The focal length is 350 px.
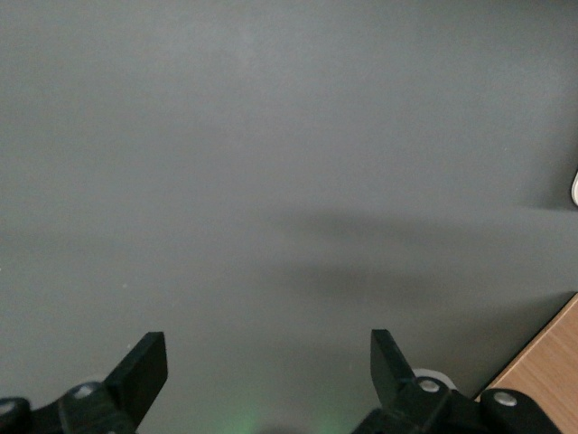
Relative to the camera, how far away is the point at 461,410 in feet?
0.33

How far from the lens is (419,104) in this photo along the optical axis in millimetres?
463

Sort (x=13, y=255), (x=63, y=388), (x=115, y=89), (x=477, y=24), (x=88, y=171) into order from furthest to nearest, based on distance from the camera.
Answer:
(x=63, y=388) > (x=13, y=255) > (x=88, y=171) > (x=115, y=89) > (x=477, y=24)

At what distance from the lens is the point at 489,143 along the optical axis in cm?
47.3

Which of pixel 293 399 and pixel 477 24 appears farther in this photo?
pixel 293 399

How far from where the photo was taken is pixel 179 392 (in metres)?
0.60

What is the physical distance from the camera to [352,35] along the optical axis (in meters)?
0.44

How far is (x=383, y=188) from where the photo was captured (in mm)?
496

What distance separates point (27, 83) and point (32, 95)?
0.01m

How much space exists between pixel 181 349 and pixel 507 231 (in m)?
0.54

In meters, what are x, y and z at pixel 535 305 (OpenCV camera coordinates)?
(0.375, 0.128, 0.535)

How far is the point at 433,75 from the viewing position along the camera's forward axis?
1.485 feet

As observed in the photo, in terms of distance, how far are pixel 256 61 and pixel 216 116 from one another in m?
0.09

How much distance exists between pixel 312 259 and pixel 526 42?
39.6 cm

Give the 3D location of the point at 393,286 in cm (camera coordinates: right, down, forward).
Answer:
(15.6, 9.8, 53.5)

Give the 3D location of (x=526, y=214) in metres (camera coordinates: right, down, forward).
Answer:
(0.337, -0.010, 0.498)

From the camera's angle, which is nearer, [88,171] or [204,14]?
[204,14]

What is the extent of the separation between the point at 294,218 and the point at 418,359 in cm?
31.1

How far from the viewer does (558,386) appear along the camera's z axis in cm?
47.3

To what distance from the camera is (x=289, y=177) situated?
0.50 meters

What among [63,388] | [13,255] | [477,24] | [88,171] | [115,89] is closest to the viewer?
[477,24]

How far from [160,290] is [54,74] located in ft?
1.11

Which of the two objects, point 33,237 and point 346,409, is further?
point 346,409
